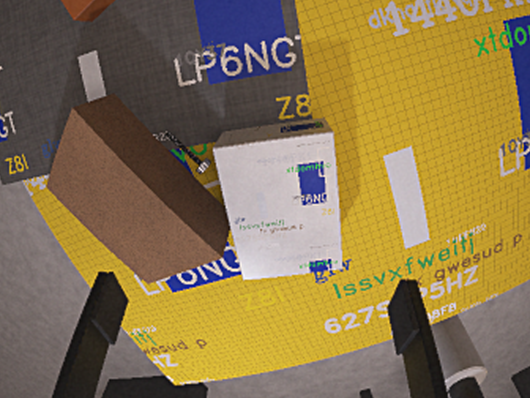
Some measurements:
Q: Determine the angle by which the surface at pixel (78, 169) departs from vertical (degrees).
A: around 64 degrees
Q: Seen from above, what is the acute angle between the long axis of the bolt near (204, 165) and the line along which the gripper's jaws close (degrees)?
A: around 44 degrees
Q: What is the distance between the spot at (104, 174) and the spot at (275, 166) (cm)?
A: around 12.8 centimetres
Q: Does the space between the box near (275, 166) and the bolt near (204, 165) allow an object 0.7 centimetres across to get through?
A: yes
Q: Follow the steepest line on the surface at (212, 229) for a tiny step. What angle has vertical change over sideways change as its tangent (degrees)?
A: around 90 degrees
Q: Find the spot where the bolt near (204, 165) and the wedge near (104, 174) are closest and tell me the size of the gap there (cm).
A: around 0.9 centimetres
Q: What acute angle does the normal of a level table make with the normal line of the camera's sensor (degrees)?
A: around 26 degrees
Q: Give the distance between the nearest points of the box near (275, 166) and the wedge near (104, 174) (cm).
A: around 0.6 centimetres
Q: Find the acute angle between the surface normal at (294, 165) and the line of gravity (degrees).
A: around 0 degrees
